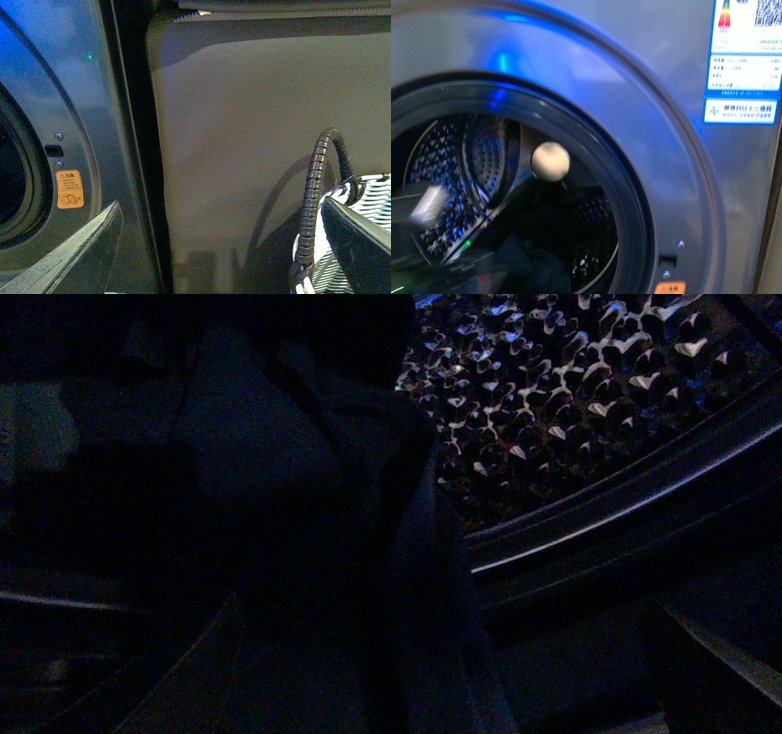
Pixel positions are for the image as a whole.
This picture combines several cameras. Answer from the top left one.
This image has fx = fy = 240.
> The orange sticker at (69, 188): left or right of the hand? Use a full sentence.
With the gripper as reference, the orange sticker at (69, 188) sits to the left.
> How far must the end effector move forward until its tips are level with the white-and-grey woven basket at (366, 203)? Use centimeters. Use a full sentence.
Only counting the approach direction, the white-and-grey woven basket at (366, 203) is forward of the fingertip plane by 14 centimeters.
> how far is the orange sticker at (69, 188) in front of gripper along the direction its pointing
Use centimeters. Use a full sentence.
Only counting the approach direction, the orange sticker at (69, 188) is forward of the fingertip plane by 16 centimeters.
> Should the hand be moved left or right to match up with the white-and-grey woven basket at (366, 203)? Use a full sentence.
In this image, the white-and-grey woven basket at (366, 203) sits on the gripper's right.
